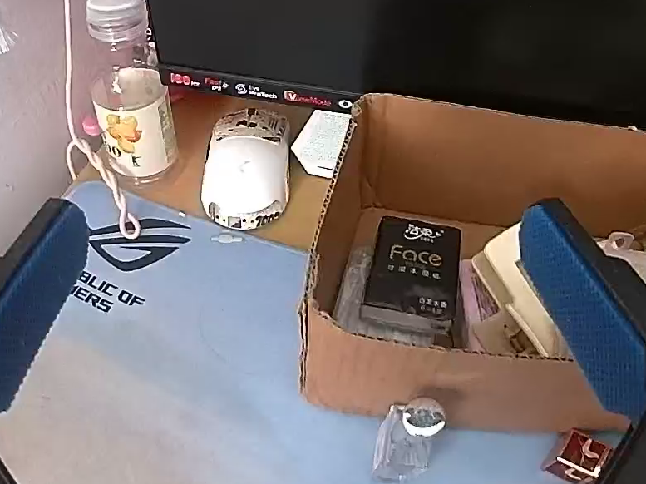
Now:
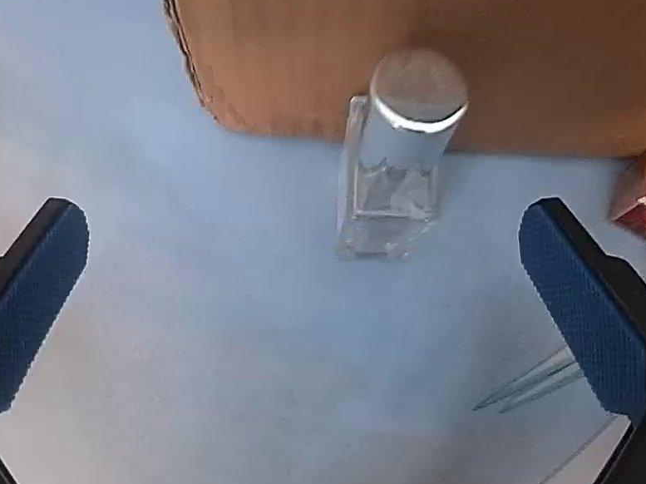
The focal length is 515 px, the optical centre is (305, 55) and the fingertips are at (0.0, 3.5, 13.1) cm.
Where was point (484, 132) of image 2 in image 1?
[468, 420]
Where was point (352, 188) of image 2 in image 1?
[384, 448]
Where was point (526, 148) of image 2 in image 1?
[494, 427]
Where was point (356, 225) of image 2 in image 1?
[384, 467]
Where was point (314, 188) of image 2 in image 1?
[362, 442]
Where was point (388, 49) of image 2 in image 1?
[412, 394]
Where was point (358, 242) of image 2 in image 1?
[384, 474]
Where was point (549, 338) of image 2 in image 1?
out of view
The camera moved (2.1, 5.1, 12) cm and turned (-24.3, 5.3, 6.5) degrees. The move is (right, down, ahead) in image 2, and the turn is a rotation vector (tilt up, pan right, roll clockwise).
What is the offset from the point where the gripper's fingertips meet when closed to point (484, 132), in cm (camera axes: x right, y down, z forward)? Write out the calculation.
Same point in image 1: (468, 420)
Lens distortion: too large to triangulate
Estimated depth ~ 14.4 cm
Right of the camera ~ 5.3 cm
Down from the camera ~ 2.3 cm
Offset = (right, down, depth) - fingertips = (5.3, 2.3, 14.4) - (0.0, 3.5, 13.1) = (5.3, -1.2, 1.3) cm
Is that point where the fingertips would close? no
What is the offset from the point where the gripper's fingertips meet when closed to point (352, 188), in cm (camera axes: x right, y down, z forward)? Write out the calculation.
Same point in image 1: (384, 448)
Lens distortion: too large to triangulate
Estimated depth ~ 11.5 cm
Right of the camera = (x - centre x) * depth / focal length = (352 - 305) * 11.5 / 515 = 1.0 cm
Down from the camera = (y - centre y) * depth / focal length = (188 - 55) * 11.5 / 515 = 3.0 cm
Offset = (right, down, depth) - fingertips = (1.0, 3.0, 11.5) - (0.0, 3.5, 13.1) = (1.0, -0.5, -1.6) cm
Is that point where the fingertips would close? yes
